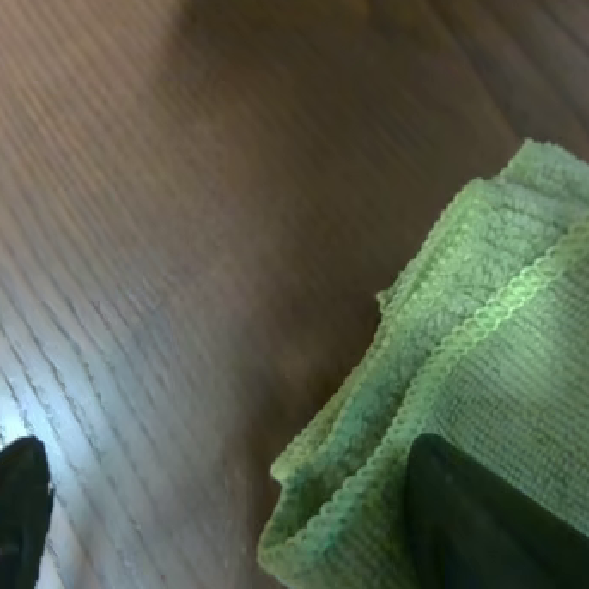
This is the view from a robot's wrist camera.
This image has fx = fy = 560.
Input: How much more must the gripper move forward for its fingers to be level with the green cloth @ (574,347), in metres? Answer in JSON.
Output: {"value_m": 0.018}
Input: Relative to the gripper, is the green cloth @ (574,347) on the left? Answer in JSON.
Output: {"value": false}
